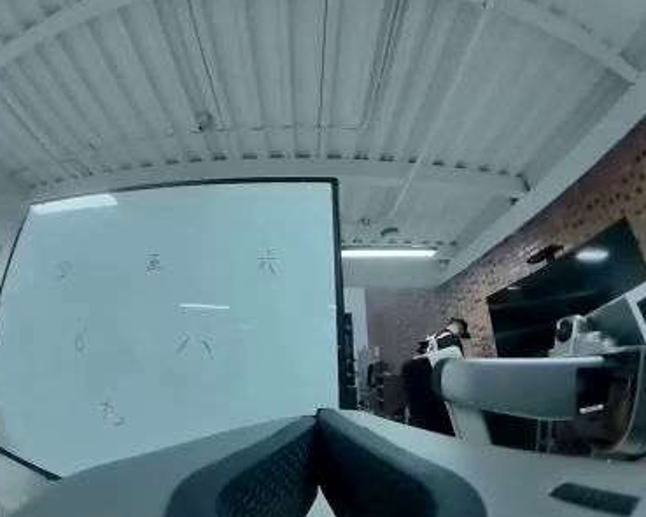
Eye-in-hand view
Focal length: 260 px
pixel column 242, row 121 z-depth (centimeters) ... 183
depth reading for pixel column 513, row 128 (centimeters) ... 178
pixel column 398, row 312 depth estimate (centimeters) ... 307
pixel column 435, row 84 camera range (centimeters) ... 156
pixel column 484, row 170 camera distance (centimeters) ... 226
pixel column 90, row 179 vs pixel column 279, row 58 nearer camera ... pixel column 279, row 58
